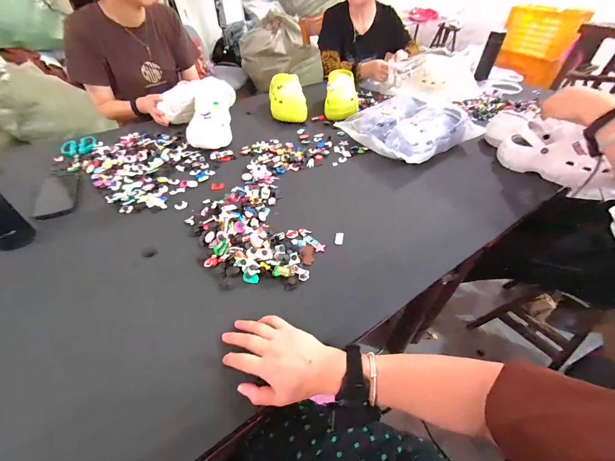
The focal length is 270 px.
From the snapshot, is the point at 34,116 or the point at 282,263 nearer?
the point at 282,263

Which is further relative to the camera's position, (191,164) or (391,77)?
(391,77)

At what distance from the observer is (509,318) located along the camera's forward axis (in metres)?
1.114

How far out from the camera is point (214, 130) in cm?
77.4

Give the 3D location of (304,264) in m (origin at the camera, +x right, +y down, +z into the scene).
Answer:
(-0.006, 0.064, 0.517)

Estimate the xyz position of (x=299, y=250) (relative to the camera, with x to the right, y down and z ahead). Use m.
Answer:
(-0.016, 0.040, 0.537)

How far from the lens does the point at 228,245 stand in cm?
52.9

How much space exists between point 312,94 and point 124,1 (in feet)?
2.451

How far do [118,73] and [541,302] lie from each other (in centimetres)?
181.7

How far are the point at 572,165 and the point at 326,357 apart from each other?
0.767m

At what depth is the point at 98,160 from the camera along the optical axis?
29.22 inches

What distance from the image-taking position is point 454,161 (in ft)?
2.801

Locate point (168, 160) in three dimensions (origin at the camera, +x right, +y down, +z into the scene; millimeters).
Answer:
(-387, -196, 760)

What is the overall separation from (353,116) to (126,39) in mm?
811

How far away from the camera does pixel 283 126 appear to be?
3.070 ft

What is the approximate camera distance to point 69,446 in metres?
0.564

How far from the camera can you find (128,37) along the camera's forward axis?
3.004 ft

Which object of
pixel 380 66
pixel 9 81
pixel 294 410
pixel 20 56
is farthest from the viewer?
pixel 20 56

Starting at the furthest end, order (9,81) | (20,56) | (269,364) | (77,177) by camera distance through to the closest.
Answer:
(20,56), (9,81), (77,177), (269,364)

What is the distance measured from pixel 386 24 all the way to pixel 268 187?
3.746 feet

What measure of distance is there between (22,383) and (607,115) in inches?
50.45

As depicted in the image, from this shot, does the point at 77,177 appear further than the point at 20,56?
No

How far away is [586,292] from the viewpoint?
2.934 feet
